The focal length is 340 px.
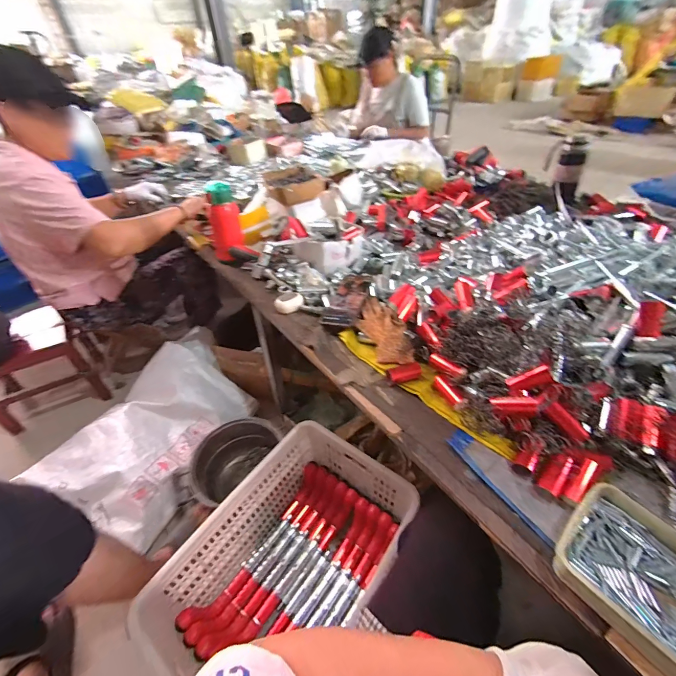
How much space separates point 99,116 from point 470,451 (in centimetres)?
199.5

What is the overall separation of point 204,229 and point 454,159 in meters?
0.93

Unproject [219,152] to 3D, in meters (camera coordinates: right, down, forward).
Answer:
(-0.570, -0.895, 1.625)

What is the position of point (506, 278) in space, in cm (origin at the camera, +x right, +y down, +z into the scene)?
(34.6, -12.2, 69.3)

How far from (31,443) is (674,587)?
1790 mm

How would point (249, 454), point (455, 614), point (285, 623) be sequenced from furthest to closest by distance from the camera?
point (249, 454)
point (285, 623)
point (455, 614)

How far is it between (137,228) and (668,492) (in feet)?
4.10

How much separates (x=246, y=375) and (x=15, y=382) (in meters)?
1.02

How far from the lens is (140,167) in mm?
1572

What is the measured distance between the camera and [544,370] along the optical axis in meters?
0.52

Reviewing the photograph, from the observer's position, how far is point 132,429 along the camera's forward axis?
3.551 feet

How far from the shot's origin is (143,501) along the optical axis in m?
0.95

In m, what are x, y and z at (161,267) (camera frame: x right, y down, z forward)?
(-0.639, -0.256, 1.221)

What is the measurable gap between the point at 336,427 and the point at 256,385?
32.1cm

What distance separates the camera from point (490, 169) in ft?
4.06

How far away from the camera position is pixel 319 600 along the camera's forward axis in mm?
812

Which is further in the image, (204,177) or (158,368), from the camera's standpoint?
(204,177)

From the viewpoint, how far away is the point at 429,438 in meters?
0.54

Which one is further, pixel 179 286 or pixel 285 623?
pixel 179 286

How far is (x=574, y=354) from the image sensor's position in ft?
1.83

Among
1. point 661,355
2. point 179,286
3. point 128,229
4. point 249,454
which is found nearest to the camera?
point 661,355

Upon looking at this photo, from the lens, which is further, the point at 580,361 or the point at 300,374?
the point at 300,374

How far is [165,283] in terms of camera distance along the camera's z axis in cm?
124.0
